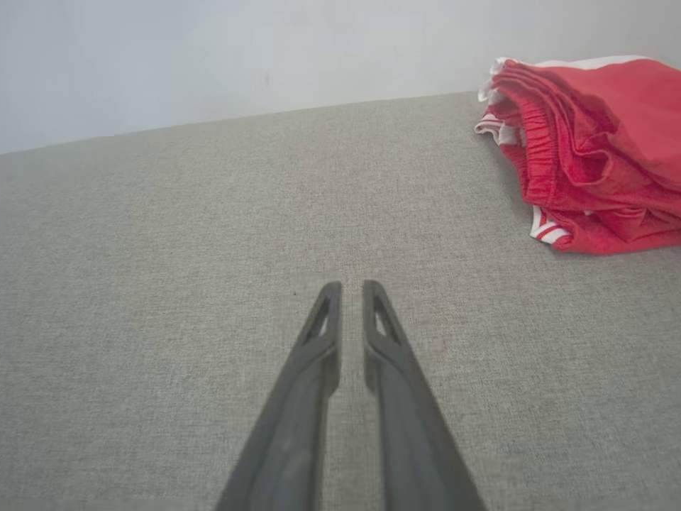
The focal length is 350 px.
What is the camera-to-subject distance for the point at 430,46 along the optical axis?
53.5 cm

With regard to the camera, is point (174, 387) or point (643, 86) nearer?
point (174, 387)

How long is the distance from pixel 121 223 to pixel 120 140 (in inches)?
7.92

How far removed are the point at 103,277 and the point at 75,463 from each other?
119 mm

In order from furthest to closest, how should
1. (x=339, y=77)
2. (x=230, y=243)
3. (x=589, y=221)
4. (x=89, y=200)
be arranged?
(x=339, y=77), (x=89, y=200), (x=230, y=243), (x=589, y=221)

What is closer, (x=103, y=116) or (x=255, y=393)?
(x=255, y=393)

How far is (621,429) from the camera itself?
0.451 feet

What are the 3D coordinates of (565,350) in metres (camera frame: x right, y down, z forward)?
(0.114, 0.048, 0.164)

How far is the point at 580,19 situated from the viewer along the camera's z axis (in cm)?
49.8

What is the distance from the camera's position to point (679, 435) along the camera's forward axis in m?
0.132

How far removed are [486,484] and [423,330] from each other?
76 mm

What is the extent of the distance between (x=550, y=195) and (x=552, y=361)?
100mm

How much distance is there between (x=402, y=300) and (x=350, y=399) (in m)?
0.063

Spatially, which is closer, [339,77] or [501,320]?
[501,320]

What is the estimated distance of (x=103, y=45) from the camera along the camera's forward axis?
0.552 metres

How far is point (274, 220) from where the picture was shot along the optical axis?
0.846ft

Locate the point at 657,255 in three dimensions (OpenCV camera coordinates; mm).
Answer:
(192, -1, 192)

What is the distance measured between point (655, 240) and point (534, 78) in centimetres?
12.7

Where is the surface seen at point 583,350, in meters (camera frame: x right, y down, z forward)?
(0.123, 0.048, 0.162)

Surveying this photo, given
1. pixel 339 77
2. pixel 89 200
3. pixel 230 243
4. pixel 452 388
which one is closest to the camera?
pixel 452 388

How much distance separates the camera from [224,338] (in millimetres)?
196

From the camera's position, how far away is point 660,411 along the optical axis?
139mm

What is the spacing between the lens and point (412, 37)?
0.529m
